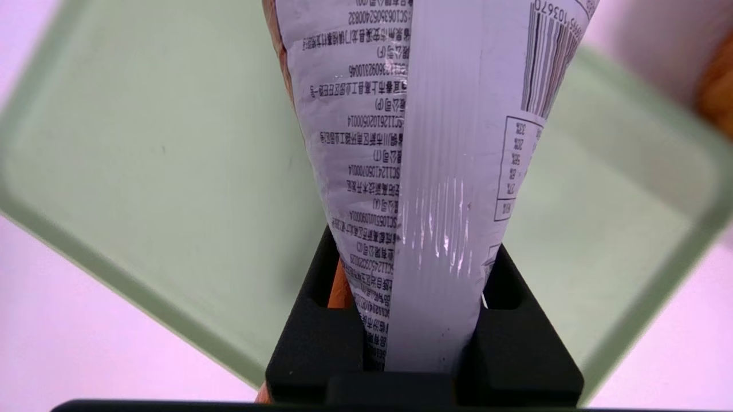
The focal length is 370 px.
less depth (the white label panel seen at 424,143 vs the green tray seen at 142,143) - the white label panel
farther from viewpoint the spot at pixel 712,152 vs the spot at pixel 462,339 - the spot at pixel 712,152
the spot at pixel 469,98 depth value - 2.4 in
